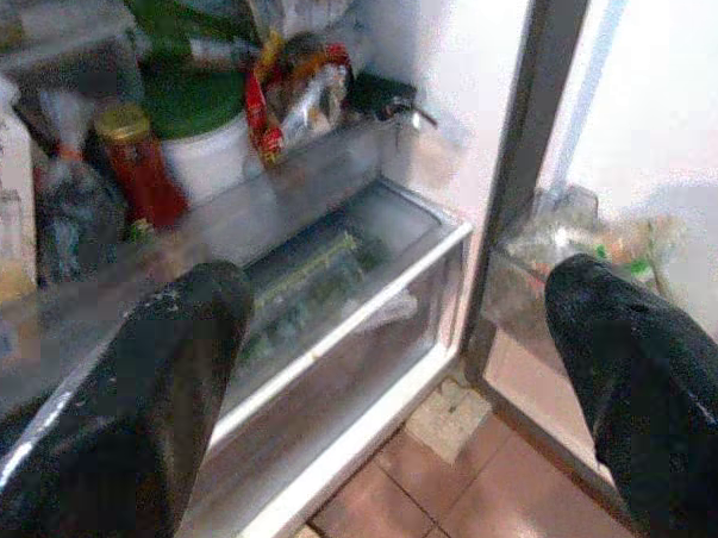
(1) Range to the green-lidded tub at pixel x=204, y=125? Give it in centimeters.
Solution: approx. 40 cm
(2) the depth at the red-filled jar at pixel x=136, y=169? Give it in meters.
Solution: approx. 0.37 m
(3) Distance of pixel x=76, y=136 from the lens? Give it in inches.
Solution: approx. 14 in
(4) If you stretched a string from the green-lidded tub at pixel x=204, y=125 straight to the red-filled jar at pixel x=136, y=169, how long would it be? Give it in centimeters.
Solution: approx. 7 cm
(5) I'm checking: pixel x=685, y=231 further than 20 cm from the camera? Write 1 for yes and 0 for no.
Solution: 1
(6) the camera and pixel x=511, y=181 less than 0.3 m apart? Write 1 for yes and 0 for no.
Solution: 0
